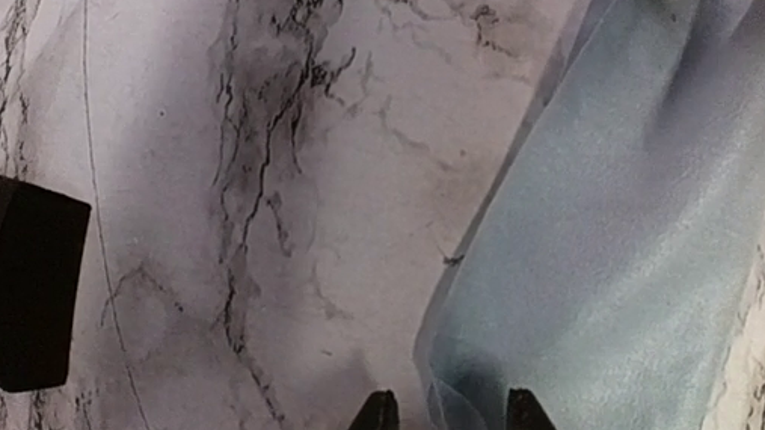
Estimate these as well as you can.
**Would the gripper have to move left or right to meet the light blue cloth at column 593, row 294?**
right

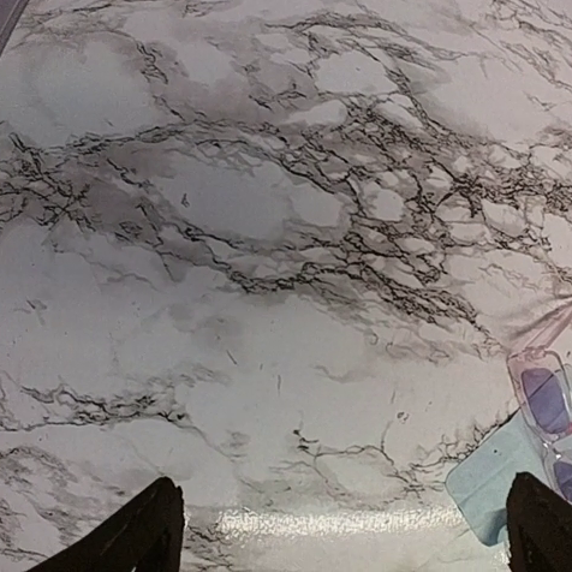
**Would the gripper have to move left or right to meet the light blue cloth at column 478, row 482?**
right

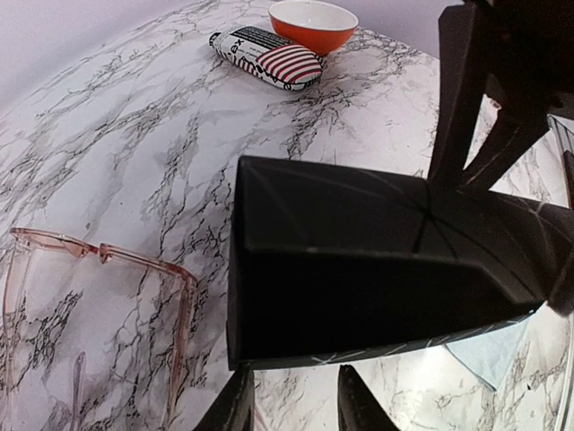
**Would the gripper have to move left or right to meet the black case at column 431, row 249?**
right

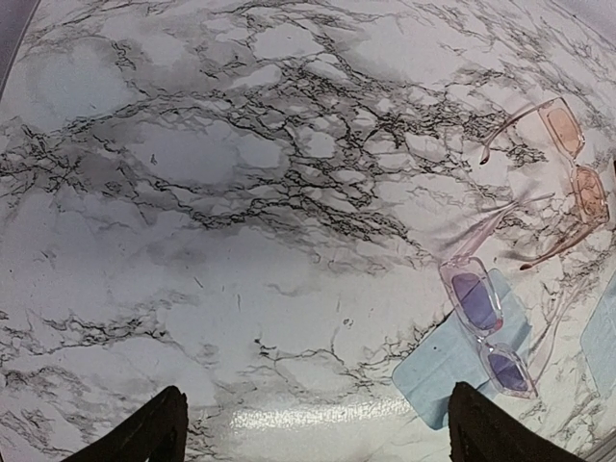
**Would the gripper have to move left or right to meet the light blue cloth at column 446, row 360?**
right

